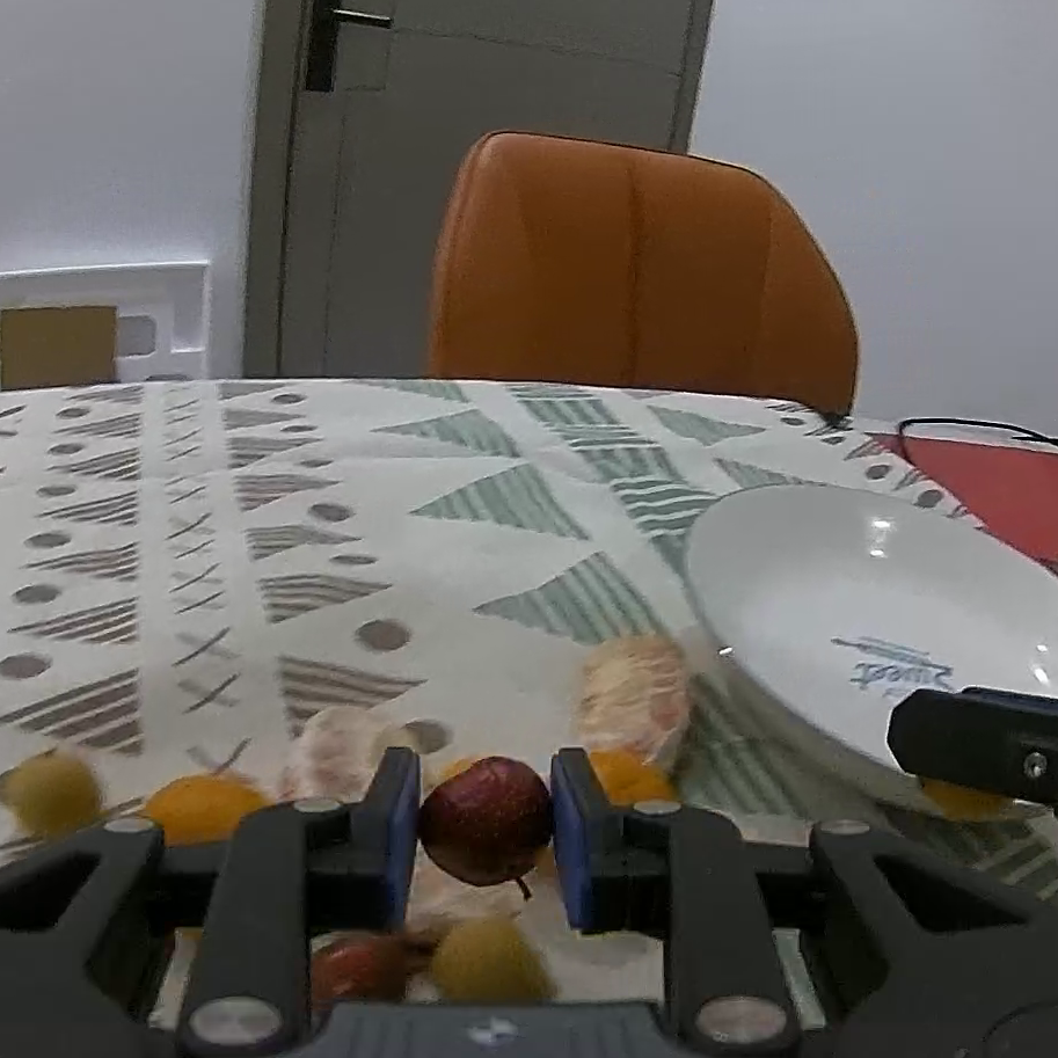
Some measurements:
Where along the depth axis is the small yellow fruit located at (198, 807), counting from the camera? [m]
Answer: 0.186m
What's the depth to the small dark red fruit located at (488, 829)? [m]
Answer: 0.128m
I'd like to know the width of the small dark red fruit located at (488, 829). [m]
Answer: 0.021m
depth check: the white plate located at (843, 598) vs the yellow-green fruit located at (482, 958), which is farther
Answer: the white plate
